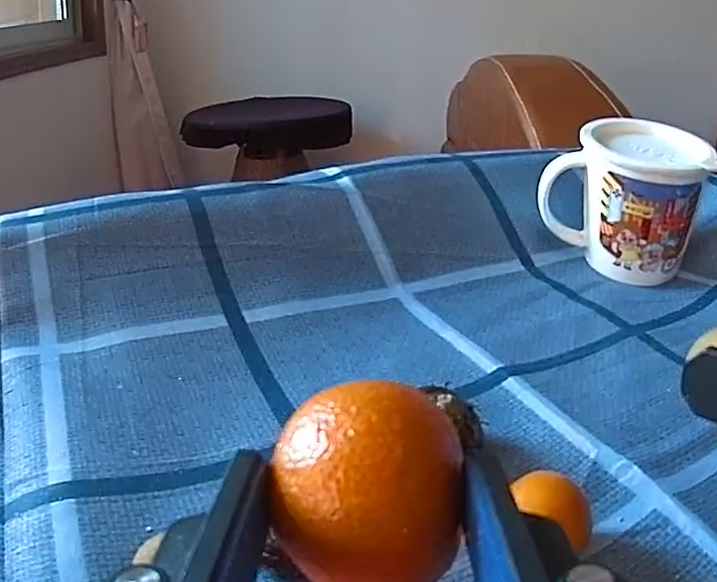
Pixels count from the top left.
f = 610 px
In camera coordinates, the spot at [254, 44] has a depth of 92 in.
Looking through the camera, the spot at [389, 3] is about 87 in away.
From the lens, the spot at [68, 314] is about 12 in away.
